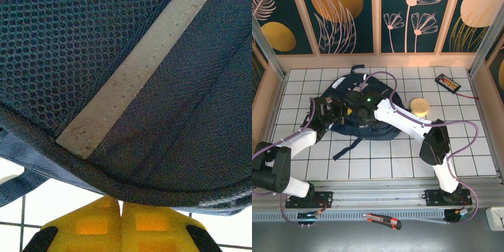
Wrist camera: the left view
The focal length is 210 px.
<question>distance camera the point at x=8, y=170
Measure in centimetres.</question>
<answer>About 23.2 cm.</answer>
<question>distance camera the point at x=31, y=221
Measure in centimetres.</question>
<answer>About 24.1 cm.</answer>
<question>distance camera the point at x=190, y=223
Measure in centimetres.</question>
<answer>About 6.5 cm.</answer>
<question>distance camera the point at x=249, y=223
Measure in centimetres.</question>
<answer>About 25.6 cm.</answer>
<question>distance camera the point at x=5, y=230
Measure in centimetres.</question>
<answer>About 24.1 cm.</answer>
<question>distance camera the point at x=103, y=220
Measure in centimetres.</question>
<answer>About 7.0 cm.</answer>
